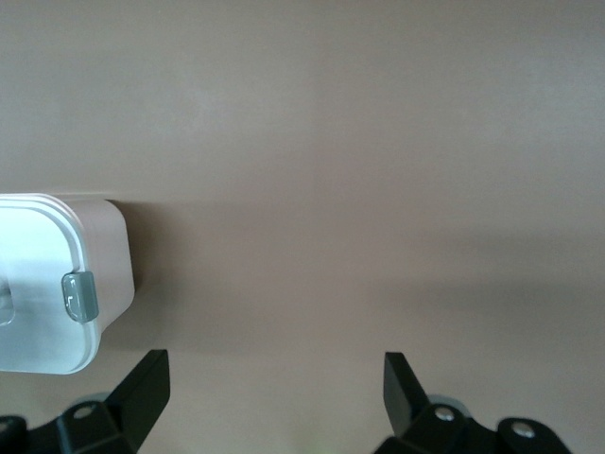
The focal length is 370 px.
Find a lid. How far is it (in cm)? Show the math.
Pixel: (49, 307)
Edge pixels: (50, 196), (50, 373)
Apparent size = 373 - 196 = 177 px
True size ≈ 24.0 cm
Distance from the camera = focal length * true size / apparent size = 370 * 24.0 / 177 = 50.2 cm
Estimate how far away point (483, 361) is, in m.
0.575
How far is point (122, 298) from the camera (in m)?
0.560
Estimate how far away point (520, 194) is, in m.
0.517
